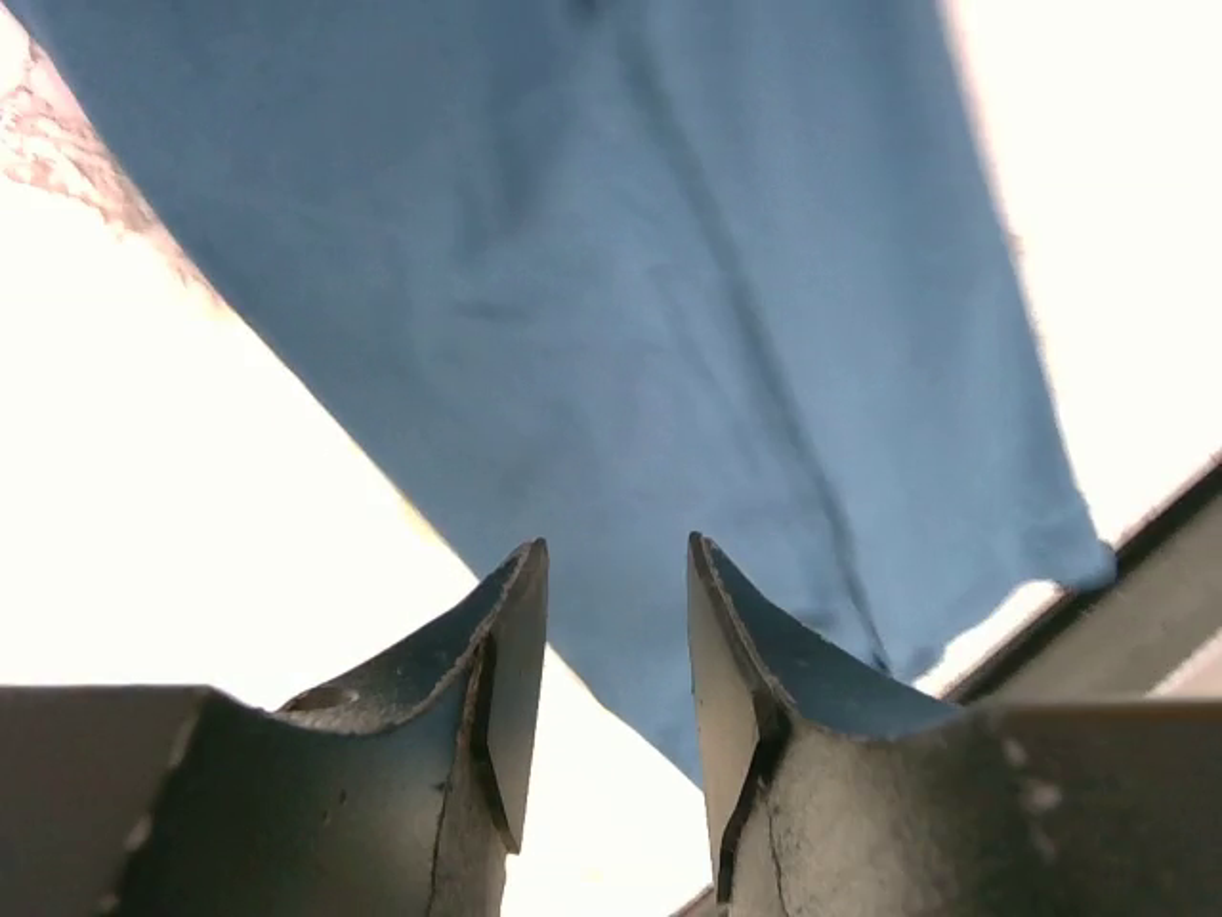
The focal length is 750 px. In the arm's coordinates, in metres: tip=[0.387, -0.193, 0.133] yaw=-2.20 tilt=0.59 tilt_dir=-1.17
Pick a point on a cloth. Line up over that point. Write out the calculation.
Cloth: at (634, 276)
Spot straight below the gripper: (503, 396)
Error right in the picture ≈ 0.047 m
Error up in the picture ≈ 0.038 m
Picture right, in the arm's axes = (cos(yaw), sin(yaw)) = (cos(-2.20), sin(-2.20)) = (-0.589, -0.808)
Picture up, in the arm's axes = (-sin(yaw), cos(yaw)) = (0.808, -0.589)
Move = error right × picture right + error up × picture up = 0.047 × (-0.589, -0.808) + 0.038 × (0.808, -0.589) = (0.003, -0.060) m
New position = tip + move = (0.387, -0.193) + (0.003, -0.060) = (0.390, -0.253) m
Distance to move = √(0.003² + (-0.060)²) = 0.060 m
Already lined up (within 0.02 m)? 0.060 ≥ 0.02, so no
